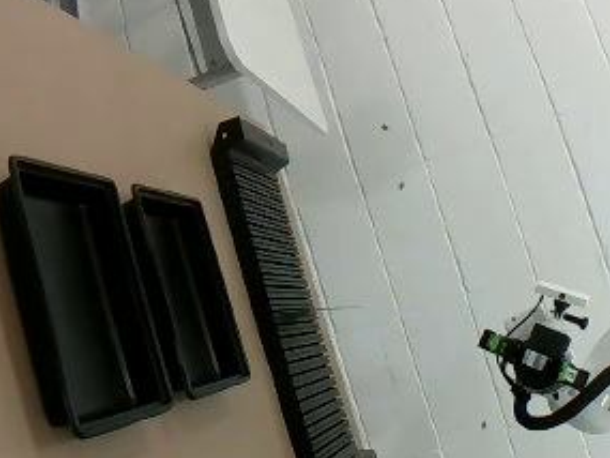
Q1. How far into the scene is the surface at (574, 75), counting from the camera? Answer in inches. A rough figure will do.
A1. Estimated at 80 in.

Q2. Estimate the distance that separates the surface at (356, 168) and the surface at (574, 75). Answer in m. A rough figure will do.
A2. Around 0.67 m, point to point.

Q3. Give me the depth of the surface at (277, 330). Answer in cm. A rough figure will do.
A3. Somewhere near 90 cm.

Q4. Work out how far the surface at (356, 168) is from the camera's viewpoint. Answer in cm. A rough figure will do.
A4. Estimated at 222 cm.

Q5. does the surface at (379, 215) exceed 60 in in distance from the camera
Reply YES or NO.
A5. YES.

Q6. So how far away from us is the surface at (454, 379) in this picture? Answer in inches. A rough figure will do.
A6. 80 in from the camera.

